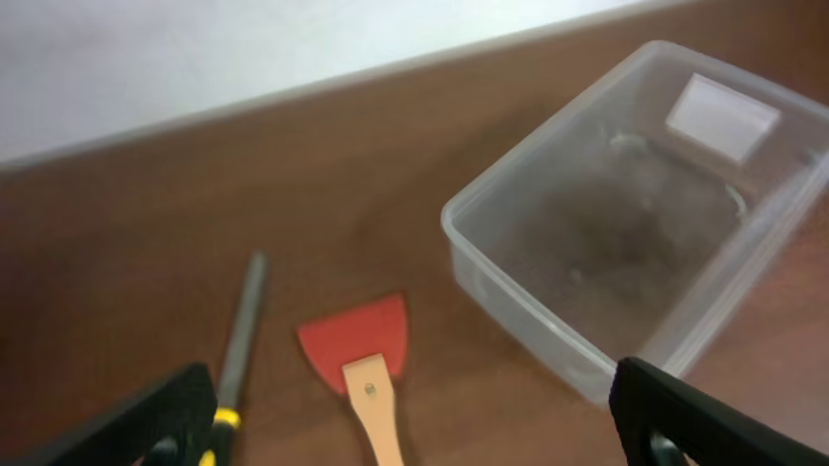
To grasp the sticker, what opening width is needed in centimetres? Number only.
5.9
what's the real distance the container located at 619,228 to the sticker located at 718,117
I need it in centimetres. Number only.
15.3
